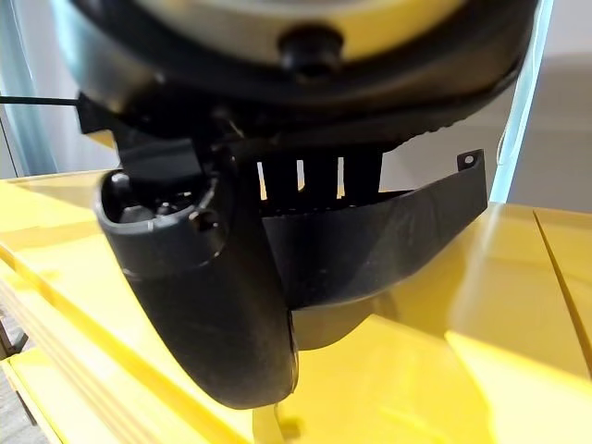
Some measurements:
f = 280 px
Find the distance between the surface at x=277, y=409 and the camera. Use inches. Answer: ~4.1 inches
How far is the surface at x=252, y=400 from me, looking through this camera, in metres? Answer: ~0.075 metres
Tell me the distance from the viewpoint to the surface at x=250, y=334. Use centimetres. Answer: ~6.5 centimetres
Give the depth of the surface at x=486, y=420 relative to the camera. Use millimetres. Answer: ~105 millimetres
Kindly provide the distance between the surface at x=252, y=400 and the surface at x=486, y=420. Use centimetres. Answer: ~9.2 centimetres
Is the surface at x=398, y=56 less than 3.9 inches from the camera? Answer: yes
